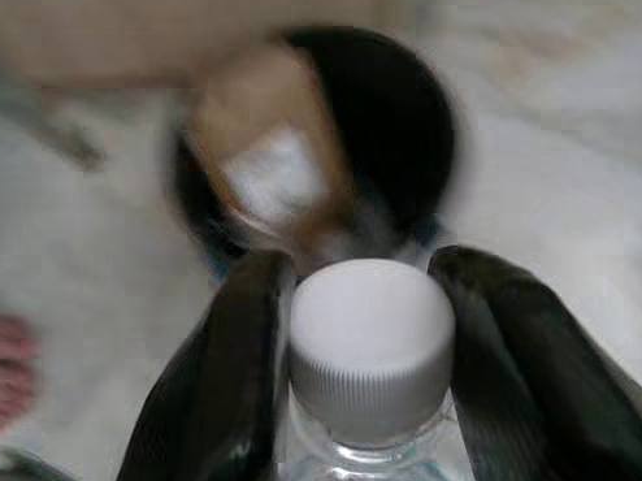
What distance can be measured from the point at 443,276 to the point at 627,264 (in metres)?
0.81

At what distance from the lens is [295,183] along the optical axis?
0.66 metres

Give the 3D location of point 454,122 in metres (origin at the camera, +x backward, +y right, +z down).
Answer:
(-0.492, 0.121, -0.109)

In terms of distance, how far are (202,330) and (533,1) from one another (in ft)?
3.17

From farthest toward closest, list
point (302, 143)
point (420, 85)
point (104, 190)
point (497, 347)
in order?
point (104, 190), point (302, 143), point (420, 85), point (497, 347)

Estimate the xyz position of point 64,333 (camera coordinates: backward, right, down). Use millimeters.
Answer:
(-764, -379, 137)

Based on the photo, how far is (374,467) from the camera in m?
0.09

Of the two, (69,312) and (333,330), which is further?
(69,312)

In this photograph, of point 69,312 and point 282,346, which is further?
point 69,312

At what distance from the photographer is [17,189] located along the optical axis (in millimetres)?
823

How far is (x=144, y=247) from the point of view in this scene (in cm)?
79.1

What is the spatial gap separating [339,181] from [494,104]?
309 mm

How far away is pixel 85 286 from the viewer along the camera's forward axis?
780 mm

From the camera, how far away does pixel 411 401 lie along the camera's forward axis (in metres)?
0.08

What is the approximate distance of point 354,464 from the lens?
94 mm

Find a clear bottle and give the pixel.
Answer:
(372,352)

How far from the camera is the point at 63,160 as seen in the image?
0.83 m

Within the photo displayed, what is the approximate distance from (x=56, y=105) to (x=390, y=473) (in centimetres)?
92.8
